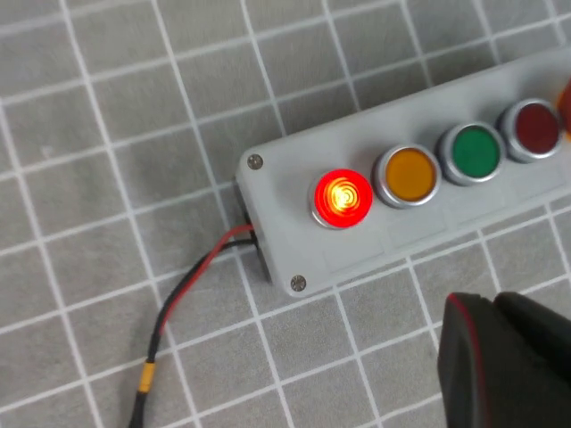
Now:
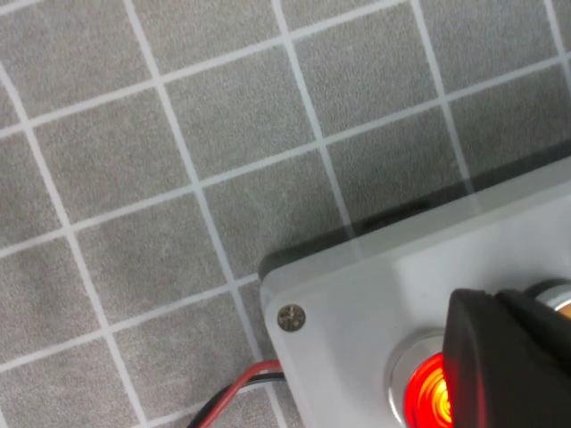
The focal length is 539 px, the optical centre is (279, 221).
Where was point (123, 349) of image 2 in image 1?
[140, 226]
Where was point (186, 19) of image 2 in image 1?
[192, 23]
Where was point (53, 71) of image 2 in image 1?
[107, 48]
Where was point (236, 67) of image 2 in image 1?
[222, 52]
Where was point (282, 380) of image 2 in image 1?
[246, 252]
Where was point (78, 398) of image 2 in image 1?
[107, 260]
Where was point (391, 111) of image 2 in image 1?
[317, 84]
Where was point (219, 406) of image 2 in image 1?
[203, 266]
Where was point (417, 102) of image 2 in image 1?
[332, 79]
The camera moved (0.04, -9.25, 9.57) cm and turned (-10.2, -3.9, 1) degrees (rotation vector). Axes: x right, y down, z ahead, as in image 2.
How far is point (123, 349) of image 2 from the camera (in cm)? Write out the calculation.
Same point in image 1: (140, 226)
Lens distortion: small
Without the rotation = (140, 226) rotated by (10.2, 3.9, -1) degrees = (176, 132)
Parallax in y = 132 - 349 = -217 px
Pixels from centre = 132 - 221 = -89 px
Depth = (focal length · move down - pixels from centre · move ahead) / parallax = (539 · (-9.25) - (-89) · 9.57) / (-217) = (-4985.75 - (-851.73)) / (-217) = -4134.02 / (-217) = 19.1 cm
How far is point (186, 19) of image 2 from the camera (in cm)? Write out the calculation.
Same point in image 1: (192, 23)
Lens distortion: small
Without the rotation = (192, 23) rotated by (10.2, 3.9, -1) degrees = (219, -91)
Parallax in y = -91 - 19 = -110 px
Pixels from centre = -91 - 221 = -312 px
Depth = (focal length · move down - pixels from centre · move ahead) / parallax = (539 · (-9.25) - (-312) · 9.57) / (-110) = (-4985.75 - (-2985.84)) / (-110) = -1999.91 / (-110) = 18.2 cm
